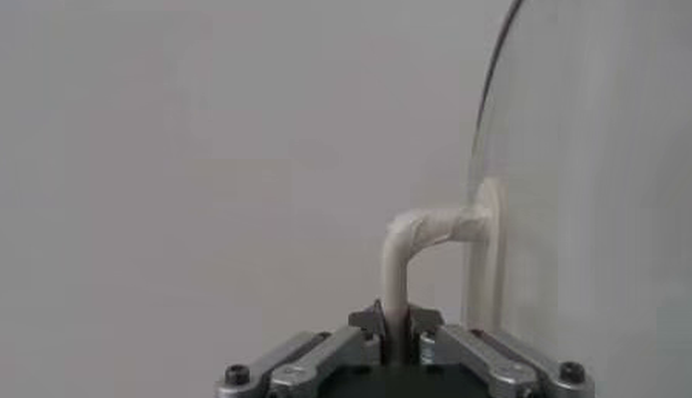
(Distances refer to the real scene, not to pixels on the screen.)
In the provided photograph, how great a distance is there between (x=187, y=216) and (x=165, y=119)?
0.101m

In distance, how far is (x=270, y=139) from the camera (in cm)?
51.4

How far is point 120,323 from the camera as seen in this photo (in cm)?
54.7

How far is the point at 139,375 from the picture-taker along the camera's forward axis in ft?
1.815

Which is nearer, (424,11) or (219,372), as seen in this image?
(424,11)

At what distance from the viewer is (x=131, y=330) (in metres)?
0.547

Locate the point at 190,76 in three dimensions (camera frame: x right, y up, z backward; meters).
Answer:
(-0.155, 0.122, -0.510)

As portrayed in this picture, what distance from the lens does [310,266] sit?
0.530 m

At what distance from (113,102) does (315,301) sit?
28.8cm

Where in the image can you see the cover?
(671, 159)

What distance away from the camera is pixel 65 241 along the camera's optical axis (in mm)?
538

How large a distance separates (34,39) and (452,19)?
1.363ft

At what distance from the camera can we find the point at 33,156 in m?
0.528

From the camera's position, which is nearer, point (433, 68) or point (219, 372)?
point (433, 68)

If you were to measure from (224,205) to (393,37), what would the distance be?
0.786ft

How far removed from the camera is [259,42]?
501 millimetres

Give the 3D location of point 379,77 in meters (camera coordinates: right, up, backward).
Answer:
(0.034, 0.119, -0.500)
